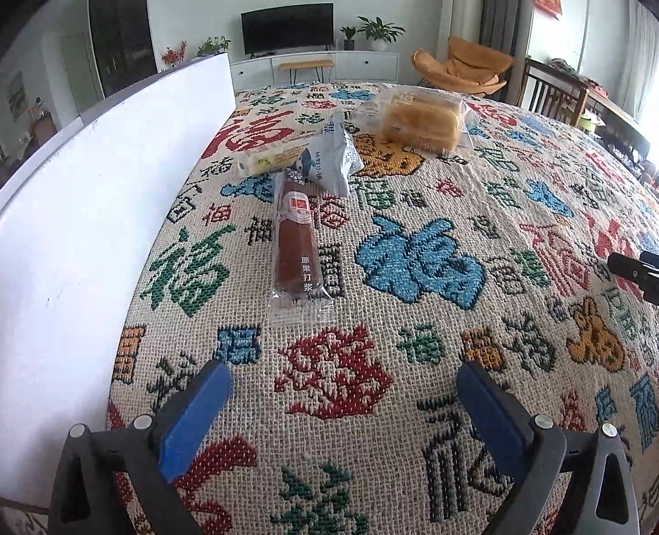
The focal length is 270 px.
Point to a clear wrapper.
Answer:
(295, 241)

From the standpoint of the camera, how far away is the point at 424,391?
10.3 cm

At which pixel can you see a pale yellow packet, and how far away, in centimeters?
(266, 159), 20.3 centimeters

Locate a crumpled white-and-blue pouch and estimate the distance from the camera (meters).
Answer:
(331, 159), 0.174 meters

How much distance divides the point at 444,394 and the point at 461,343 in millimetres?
27

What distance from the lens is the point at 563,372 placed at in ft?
0.316

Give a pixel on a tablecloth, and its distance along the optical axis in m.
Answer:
(426,228), 0.167 m

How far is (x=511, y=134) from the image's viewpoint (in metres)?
0.308

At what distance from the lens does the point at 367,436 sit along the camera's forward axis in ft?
0.301

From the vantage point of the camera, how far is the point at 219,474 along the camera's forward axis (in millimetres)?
80

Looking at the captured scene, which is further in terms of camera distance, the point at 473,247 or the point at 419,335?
the point at 473,247

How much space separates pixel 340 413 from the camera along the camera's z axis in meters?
0.099

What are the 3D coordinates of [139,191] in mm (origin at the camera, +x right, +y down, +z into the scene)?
(-128, -53, 147)

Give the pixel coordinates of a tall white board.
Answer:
[93,192]

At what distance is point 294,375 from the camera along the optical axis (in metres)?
0.110

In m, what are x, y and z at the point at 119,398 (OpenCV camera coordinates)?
(-0.110, 0.065, 0.099)

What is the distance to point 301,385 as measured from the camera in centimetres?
10.7

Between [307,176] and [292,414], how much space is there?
0.155 m

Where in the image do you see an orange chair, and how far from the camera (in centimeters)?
[464,66], 155.2 centimeters

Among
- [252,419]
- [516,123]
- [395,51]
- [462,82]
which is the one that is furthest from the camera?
[395,51]

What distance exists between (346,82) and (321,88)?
0.065 metres

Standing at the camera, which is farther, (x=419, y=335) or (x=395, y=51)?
(x=395, y=51)

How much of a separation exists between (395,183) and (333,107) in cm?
20.7
